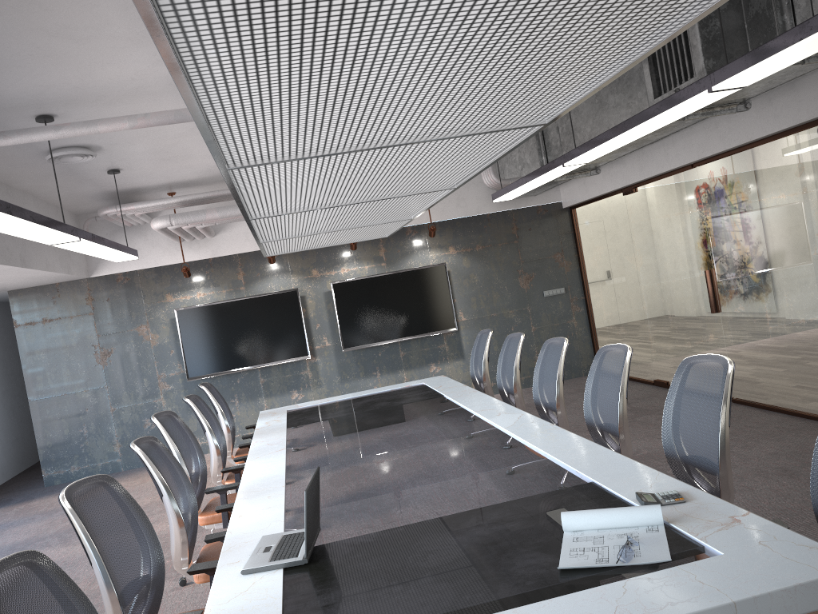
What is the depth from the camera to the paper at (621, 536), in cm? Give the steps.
Opposite edges: (561, 543), (666, 535)
Actual size parallel to the image plane ≈ 35.6 cm
Size in pixels = √((666 - 561)² + (543 - 535)²) = 105 px
Focal length ≈ 710 px
Distance from the camera = focal length · actual size / size in pixels = 710 · 35.6 / 105 = 240.7 cm
